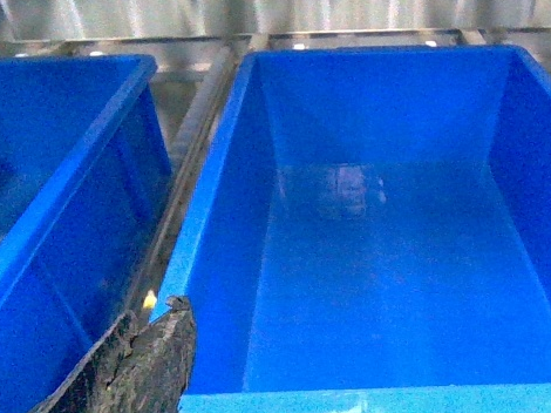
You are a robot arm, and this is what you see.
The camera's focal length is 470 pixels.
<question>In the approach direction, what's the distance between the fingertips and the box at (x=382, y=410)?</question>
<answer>7.3 cm</answer>
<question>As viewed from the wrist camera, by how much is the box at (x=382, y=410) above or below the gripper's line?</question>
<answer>down by 12.0 cm</answer>
